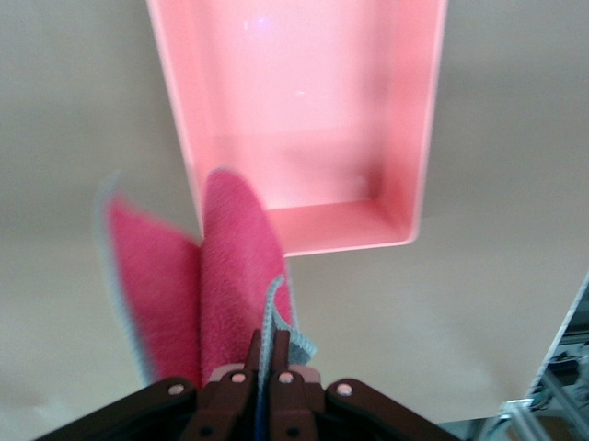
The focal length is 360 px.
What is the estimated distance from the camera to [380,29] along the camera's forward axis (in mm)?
400

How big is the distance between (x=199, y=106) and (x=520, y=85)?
398 mm

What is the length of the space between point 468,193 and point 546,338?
1.386 ft

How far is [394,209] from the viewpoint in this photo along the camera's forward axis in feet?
1.546

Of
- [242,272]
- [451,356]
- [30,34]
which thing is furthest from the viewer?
[451,356]

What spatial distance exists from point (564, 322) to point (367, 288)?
1.409ft

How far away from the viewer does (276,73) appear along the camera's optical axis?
1.359 ft

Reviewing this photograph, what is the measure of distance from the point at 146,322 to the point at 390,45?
15.23 inches

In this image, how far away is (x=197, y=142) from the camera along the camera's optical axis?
0.381 meters

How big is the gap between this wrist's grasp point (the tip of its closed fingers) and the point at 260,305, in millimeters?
43

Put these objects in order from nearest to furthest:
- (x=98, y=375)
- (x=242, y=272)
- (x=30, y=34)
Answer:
(x=242, y=272) < (x=30, y=34) < (x=98, y=375)

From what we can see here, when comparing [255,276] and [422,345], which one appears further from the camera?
[422,345]

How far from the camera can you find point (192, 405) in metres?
0.108

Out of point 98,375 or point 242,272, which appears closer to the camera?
point 242,272

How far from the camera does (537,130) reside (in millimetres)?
479

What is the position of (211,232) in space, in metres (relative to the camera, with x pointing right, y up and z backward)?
(-0.054, -0.007, -0.227)

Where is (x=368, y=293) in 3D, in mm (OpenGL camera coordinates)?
(121, -122, -604)

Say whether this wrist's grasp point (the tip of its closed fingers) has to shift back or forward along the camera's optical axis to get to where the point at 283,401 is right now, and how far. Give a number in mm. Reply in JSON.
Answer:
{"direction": "back", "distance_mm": 59}

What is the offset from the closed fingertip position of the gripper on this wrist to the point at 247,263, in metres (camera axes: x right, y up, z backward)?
(-0.019, 0.035, -0.048)

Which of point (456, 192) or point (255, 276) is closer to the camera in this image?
point (255, 276)

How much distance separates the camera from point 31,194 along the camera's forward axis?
0.457 m

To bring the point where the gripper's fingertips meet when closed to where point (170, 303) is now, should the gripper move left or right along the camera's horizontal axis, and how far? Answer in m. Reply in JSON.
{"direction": "left", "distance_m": 0.061}

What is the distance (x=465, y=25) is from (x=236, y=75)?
26.8cm

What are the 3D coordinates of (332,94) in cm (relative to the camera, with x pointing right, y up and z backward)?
(4.4, 15.6, -43.2)

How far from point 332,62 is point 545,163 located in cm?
34.4

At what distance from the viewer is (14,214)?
18.45 inches

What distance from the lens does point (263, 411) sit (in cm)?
12.3
